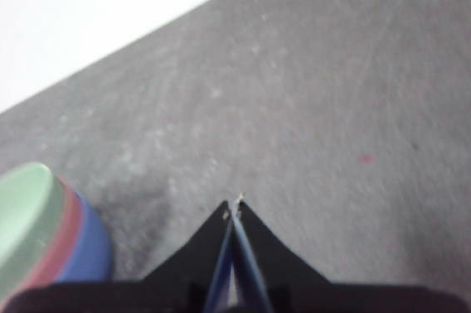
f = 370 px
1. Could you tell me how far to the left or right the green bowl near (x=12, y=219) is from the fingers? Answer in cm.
left 22.4 centimeters
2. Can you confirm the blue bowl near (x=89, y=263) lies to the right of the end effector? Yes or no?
no
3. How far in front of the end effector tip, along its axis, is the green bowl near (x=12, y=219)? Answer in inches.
roughly 8.3 inches
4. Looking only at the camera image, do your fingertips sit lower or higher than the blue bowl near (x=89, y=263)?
higher
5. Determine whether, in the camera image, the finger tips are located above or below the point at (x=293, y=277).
above
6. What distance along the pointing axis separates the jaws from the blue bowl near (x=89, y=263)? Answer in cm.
roughly 13.9 centimeters
